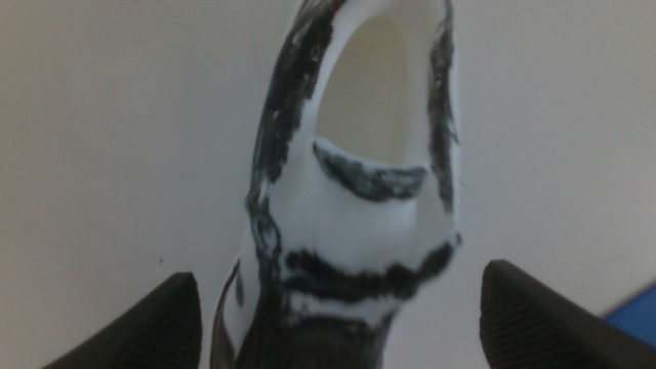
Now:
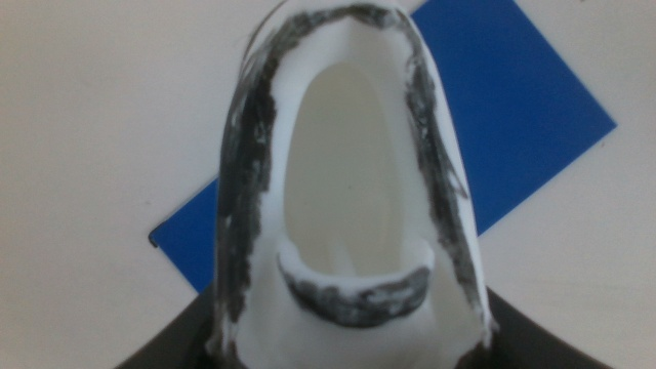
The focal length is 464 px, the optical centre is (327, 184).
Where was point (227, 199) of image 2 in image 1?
on the gripper
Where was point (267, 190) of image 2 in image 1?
moved
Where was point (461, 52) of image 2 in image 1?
out of view
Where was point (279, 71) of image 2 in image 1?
moved
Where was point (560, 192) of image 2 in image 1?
out of view
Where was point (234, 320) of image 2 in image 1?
on the gripper
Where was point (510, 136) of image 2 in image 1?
out of view
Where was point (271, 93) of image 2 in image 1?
moved
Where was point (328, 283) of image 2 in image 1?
moved
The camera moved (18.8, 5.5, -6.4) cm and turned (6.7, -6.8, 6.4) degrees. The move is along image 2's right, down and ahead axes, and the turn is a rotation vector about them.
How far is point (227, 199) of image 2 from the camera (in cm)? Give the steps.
Match in image 1: it moves with the camera, so can't triangulate
Estimated depth ≈ 8.6 cm
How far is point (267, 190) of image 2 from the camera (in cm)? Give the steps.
Match in image 1: it moved, so can't triangulate
Estimated depth ≈ 7.9 cm
